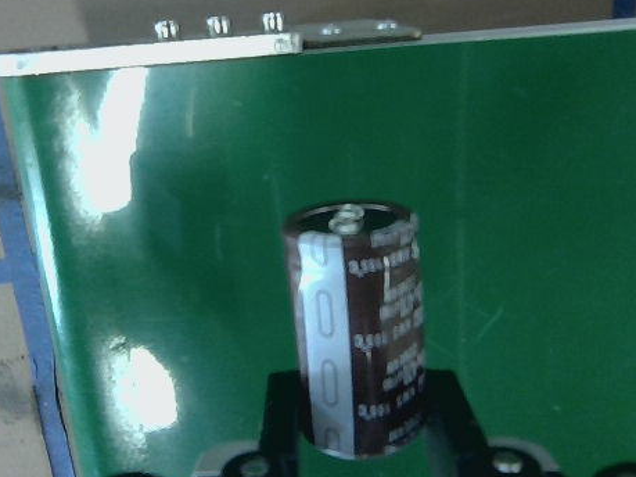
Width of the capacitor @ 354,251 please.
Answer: 2.8 cm
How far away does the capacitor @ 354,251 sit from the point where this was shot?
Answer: 13.1 cm
